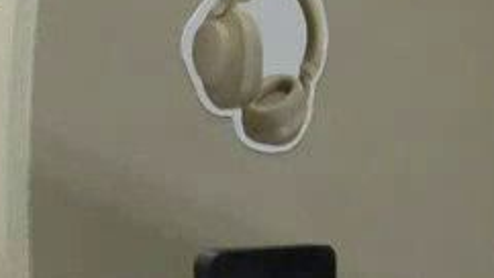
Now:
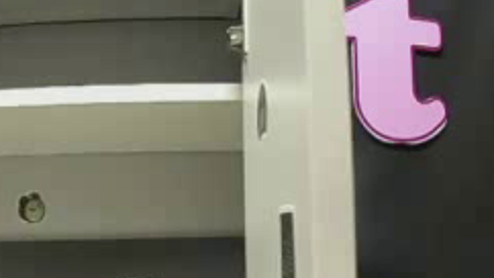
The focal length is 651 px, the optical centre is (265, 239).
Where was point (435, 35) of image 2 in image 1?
out of view
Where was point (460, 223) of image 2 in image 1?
out of view
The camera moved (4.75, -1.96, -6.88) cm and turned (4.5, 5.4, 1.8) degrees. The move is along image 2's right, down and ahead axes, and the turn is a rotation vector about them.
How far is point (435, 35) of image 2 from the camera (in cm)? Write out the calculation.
In image 1: out of view, so can't triangulate
Depth by eye ≈ 40.8 cm
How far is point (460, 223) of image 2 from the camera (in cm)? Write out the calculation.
In image 1: out of view, so can't triangulate
Depth by eye ≈ 40.4 cm
